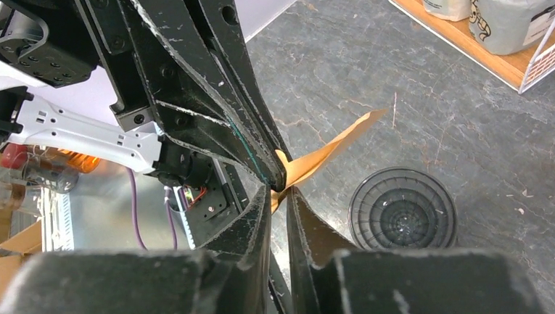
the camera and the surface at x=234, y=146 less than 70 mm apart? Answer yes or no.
no

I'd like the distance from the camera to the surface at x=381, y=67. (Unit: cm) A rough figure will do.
Somewhere near 56 cm.

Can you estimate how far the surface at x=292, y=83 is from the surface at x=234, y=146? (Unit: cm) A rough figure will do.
About 52 cm apart.

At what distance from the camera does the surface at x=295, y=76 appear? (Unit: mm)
I'd estimate 650 mm.

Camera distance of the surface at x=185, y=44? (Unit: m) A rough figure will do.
About 0.13 m.

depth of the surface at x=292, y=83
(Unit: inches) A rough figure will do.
Roughly 26 in.

